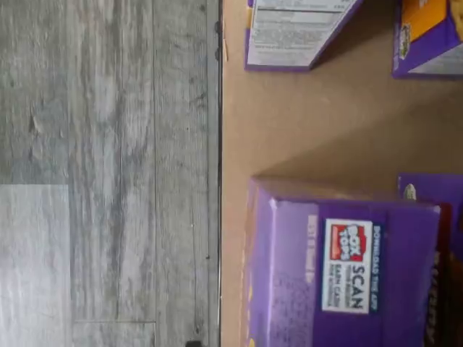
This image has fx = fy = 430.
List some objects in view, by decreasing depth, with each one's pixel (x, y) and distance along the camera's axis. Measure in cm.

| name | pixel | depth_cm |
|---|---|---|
| purple snack box | [428, 34] | 25.6 |
| purple snack box | [445, 190] | 24.3 |
| purple snack box | [291, 35] | 22.7 |
| purple snack box | [323, 267] | 11.9 |

